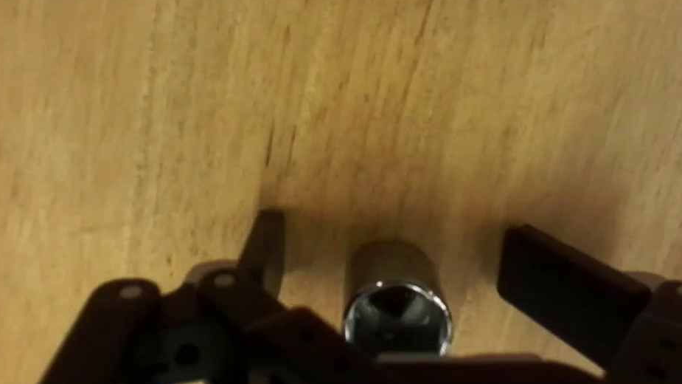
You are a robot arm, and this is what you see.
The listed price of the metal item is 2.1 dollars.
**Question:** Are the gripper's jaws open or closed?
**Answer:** Open

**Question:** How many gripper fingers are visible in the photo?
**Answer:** There are two gripper fingers visible.

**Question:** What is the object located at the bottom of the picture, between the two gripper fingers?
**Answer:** A shiny metal cylinder

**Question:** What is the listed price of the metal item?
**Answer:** The listed price of the metal item is 2.1 dollars.

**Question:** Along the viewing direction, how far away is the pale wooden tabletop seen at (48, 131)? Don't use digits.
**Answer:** one hundred fifty-six millimetres

